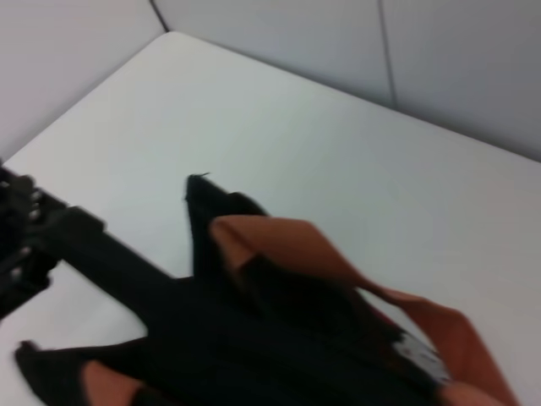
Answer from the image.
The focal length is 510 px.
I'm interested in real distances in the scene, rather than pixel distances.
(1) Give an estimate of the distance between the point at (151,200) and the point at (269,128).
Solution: 15.0 cm
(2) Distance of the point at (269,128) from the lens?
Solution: 56.8 cm
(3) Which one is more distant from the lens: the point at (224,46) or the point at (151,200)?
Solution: The point at (224,46)
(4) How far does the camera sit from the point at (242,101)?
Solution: 61.3 cm
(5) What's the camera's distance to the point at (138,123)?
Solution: 64.8 cm
